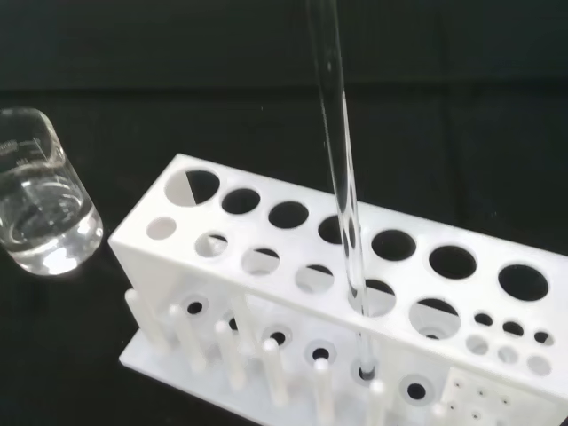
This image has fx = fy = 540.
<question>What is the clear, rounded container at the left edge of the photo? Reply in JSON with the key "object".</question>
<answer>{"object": "glass beaker"}</answer>
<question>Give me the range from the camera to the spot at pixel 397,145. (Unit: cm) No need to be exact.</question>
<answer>About 44 centimeters</answer>
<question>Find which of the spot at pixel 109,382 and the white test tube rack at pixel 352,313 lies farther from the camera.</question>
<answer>The spot at pixel 109,382</answer>
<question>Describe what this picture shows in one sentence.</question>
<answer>A white plastic test tube rack stands on a black surface with a long, clear glass tube or rod upright in one of its holes, and a clear glass beaker of colourless liquid sits to its left.</answer>
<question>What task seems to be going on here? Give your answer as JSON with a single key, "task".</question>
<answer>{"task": "placing a clear glass tube or rod into a test tube rack, or removing it"}</answer>
